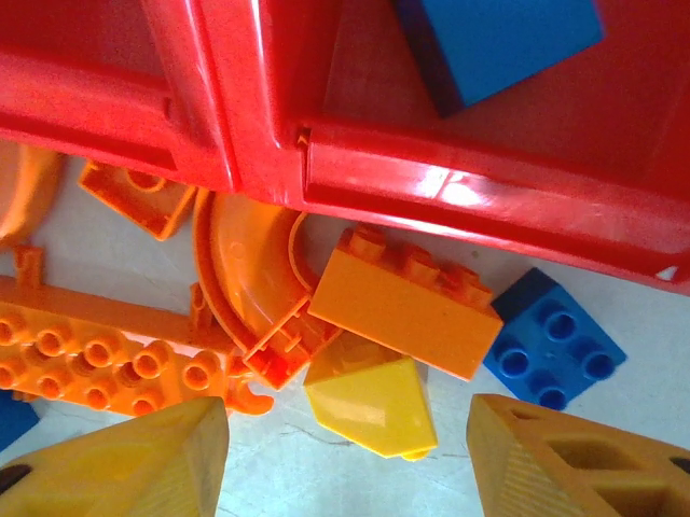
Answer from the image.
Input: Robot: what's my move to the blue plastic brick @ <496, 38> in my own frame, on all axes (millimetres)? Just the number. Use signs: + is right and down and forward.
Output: (31, -75, 33)
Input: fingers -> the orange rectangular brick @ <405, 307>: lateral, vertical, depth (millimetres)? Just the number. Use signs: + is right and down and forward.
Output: (15, -13, 25)
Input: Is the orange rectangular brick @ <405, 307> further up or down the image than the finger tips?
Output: up
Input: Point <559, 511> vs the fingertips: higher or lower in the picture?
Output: lower
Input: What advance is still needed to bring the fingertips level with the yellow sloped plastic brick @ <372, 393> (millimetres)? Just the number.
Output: 20
